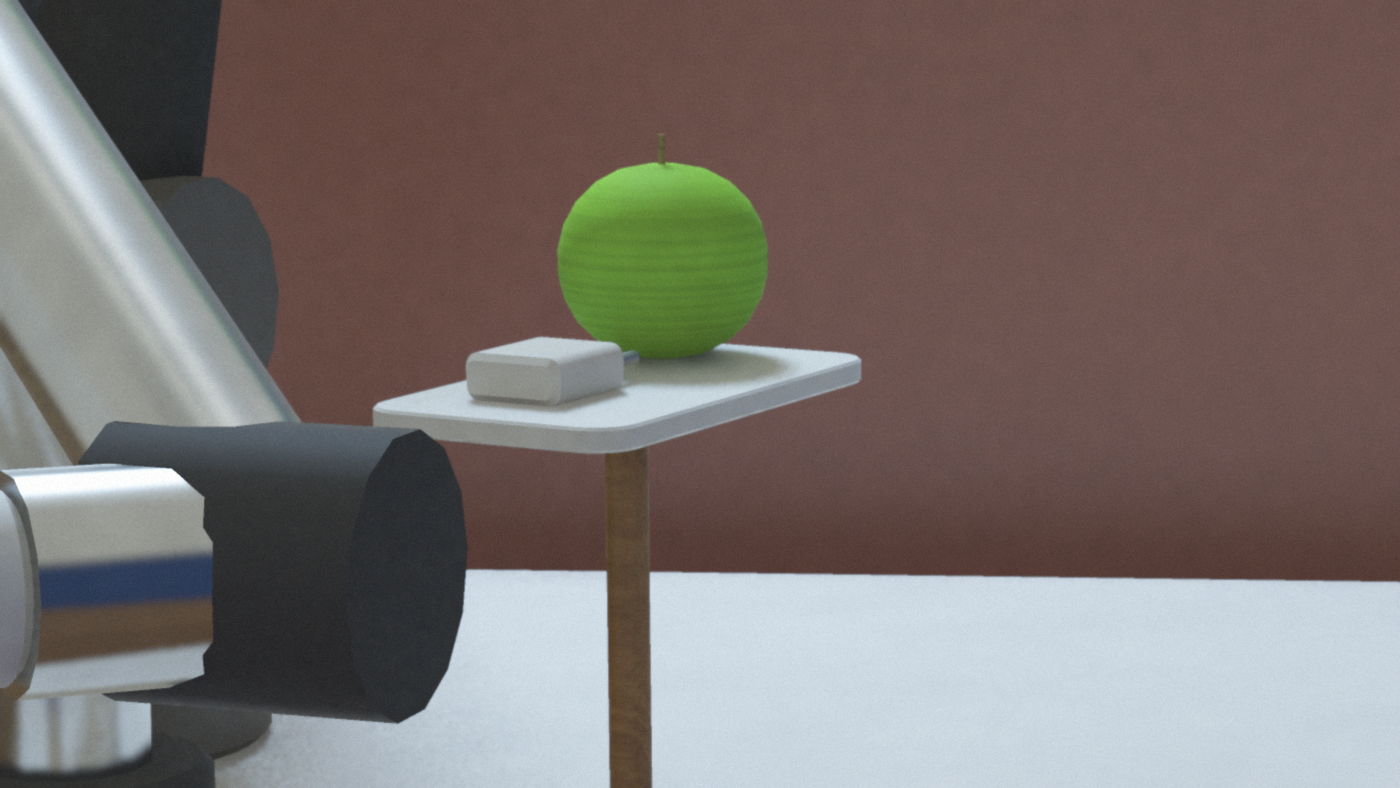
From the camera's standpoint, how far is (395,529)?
100.3 cm

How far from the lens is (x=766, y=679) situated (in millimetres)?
1595

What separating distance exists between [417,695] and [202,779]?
322mm

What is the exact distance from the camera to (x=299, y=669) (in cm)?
99.1

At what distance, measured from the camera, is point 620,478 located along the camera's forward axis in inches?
49.85

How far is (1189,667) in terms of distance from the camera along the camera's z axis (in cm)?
160.9

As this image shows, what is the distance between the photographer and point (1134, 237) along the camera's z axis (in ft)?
6.080

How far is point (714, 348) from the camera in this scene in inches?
52.59

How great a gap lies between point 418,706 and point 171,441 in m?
0.096

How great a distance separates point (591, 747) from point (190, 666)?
500 mm

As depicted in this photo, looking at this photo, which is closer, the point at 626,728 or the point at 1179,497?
the point at 626,728

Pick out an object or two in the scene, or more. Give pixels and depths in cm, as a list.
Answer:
- charger [546,371]: 121.3 cm

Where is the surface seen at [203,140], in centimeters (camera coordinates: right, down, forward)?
(-19.1, -9.7, 148.4)

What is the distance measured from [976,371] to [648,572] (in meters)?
0.619

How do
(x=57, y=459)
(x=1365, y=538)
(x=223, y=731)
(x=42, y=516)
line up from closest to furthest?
(x=42, y=516) < (x=57, y=459) < (x=223, y=731) < (x=1365, y=538)

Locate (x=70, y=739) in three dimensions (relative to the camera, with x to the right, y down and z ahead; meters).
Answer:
(-0.213, 0.117, 1.306)

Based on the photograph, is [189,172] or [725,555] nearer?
[189,172]

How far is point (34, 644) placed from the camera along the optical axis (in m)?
0.978
